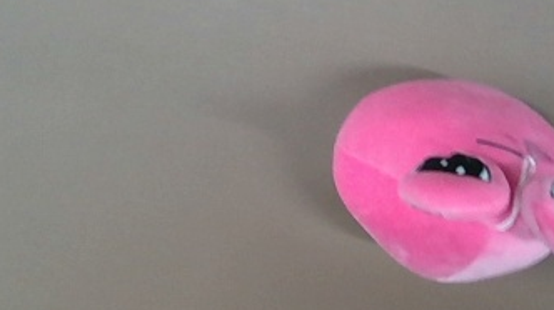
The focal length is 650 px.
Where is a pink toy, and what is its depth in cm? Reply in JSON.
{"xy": [453, 172], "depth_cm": 39.2}
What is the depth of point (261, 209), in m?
0.572
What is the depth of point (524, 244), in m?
0.433
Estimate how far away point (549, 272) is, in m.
0.571
